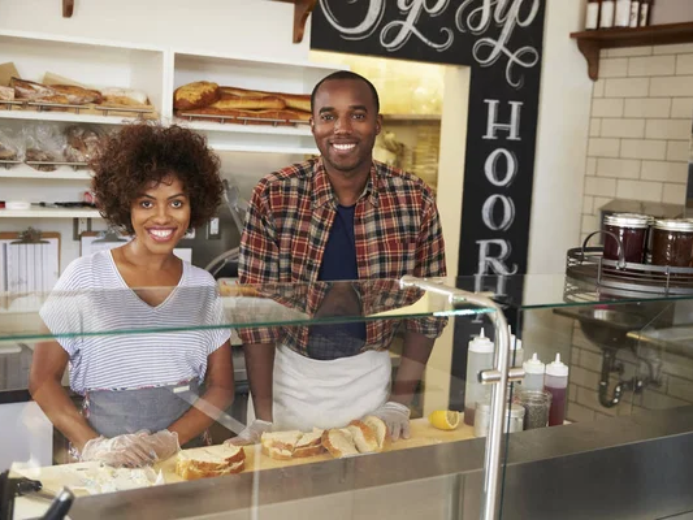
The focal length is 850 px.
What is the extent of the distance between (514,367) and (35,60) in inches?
110

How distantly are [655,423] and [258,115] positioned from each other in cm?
250

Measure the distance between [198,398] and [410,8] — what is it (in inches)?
138

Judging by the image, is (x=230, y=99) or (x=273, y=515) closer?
(x=273, y=515)

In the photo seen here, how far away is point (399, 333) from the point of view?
1.26m

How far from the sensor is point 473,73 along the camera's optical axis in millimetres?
4552

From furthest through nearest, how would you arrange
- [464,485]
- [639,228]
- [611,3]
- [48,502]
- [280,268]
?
1. [611,3]
2. [280,268]
3. [639,228]
4. [464,485]
5. [48,502]

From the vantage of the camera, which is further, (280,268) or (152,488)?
(280,268)

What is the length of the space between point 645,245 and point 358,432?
734 mm

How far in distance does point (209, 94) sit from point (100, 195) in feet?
5.02

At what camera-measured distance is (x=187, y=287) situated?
1.27 meters

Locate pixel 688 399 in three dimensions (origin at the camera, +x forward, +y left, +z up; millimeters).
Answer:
(1672, -673, -275)

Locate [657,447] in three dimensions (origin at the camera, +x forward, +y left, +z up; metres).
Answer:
(1.56, -0.57, -0.34)

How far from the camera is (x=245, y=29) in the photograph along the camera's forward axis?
12.6 ft

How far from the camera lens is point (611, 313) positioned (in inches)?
60.8

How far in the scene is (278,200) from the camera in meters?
2.18

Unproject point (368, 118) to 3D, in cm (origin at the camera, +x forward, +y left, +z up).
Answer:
(220, -6, 36)

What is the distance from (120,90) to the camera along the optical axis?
3.47 metres

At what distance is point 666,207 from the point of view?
4509 mm

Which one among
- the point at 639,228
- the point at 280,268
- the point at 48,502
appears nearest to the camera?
the point at 48,502

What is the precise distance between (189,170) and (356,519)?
3.75 feet

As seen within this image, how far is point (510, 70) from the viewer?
15.4ft

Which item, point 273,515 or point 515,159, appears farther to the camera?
point 515,159
